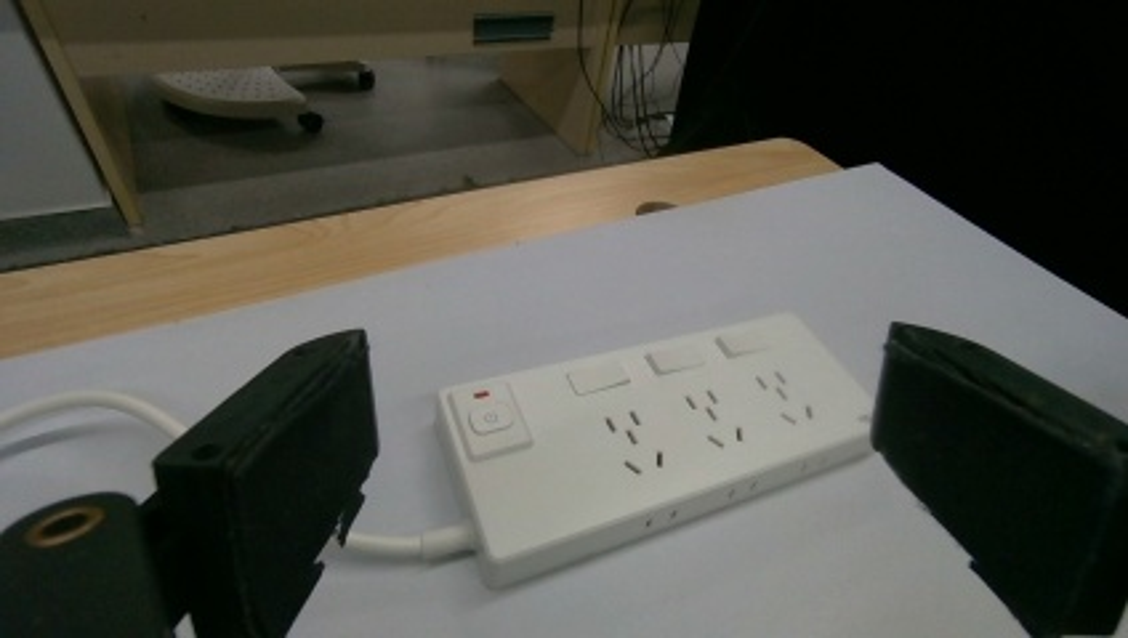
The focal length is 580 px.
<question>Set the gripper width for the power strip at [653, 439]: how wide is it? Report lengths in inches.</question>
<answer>3.4 inches</answer>
